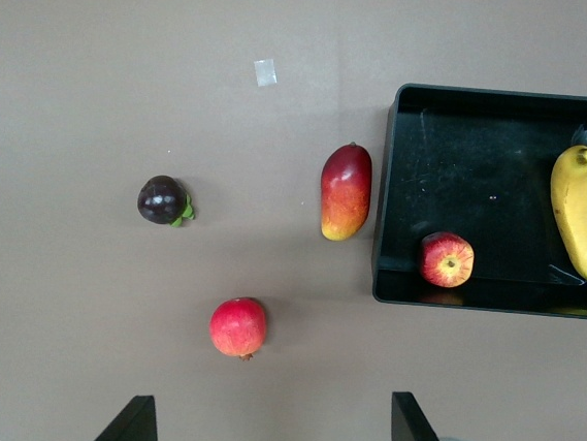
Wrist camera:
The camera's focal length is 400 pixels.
Which appears later when sweeping across the photo from right to left, the pomegranate @ (237, 328) or the apple @ (446, 252)?
A: the apple
B: the pomegranate
B: the pomegranate

Cropping slivers off the image's lower edge, which object is lost sooner, the apple @ (446, 252) or the pomegranate @ (237, 328)?
A: the apple
B: the pomegranate
B: the pomegranate

Setting something down next to the pomegranate @ (237, 328) but not between the apple @ (446, 252) and the pomegranate @ (237, 328), which side of the pomegranate @ (237, 328) should it go, left or right?
A: right
B: left
B: left

